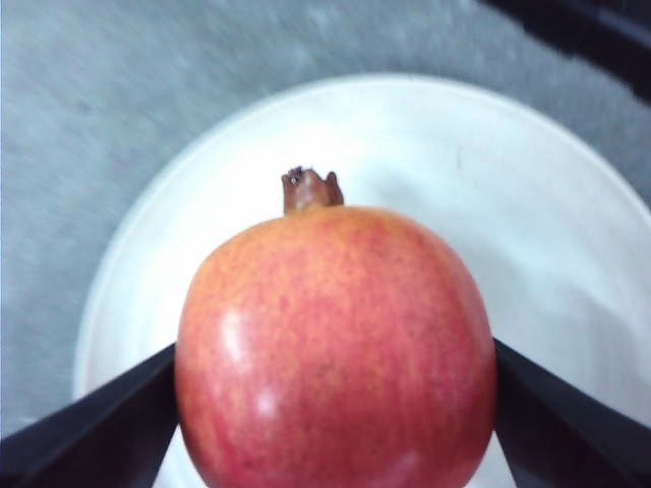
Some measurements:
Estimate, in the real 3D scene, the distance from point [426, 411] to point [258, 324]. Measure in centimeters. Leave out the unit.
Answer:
3.3
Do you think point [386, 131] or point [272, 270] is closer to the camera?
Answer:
point [272, 270]
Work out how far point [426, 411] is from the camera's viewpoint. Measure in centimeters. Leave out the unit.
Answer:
8.1
